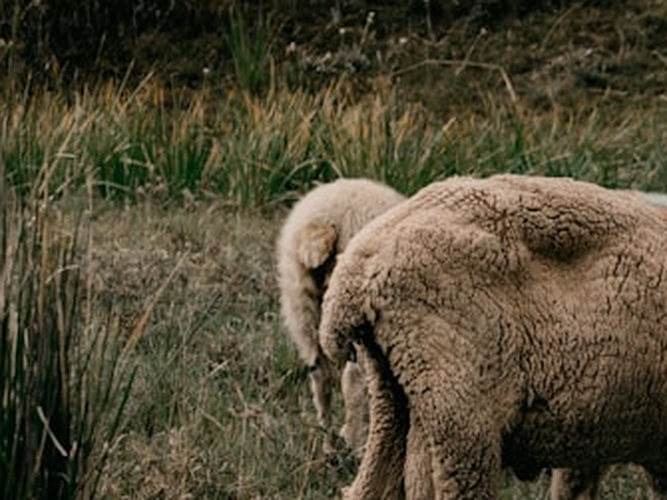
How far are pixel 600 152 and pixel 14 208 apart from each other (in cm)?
663

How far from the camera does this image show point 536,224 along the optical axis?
648cm

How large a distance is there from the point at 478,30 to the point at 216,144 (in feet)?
9.89

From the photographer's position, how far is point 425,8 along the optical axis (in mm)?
14788

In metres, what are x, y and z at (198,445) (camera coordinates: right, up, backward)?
(-0.49, -0.71, -8.38)

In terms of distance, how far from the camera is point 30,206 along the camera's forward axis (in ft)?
18.9

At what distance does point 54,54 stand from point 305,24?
159cm

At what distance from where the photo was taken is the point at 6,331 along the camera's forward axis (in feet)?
18.0

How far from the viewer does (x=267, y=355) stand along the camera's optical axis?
9.30m

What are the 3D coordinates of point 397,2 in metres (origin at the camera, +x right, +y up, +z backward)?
(0.41, 1.61, -14.82)

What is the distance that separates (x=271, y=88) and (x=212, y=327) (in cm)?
417

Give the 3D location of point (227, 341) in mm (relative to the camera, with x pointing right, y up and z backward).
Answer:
(-432, -379, -9522)

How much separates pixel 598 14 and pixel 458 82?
1.16 metres

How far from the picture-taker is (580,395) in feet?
21.2

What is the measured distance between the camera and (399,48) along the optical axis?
14.5 m

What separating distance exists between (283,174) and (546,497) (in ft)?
12.7

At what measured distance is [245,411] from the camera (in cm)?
858

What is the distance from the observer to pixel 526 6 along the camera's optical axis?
14.8 meters

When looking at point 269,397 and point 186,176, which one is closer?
point 269,397
